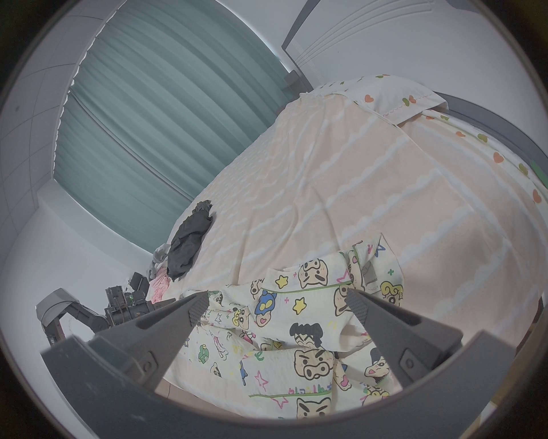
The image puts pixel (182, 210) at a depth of 1810mm.
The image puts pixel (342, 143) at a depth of 270mm.
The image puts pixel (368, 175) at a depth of 228mm.
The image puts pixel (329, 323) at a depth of 133mm.
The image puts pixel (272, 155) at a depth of 549mm.
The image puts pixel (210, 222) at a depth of 653mm.
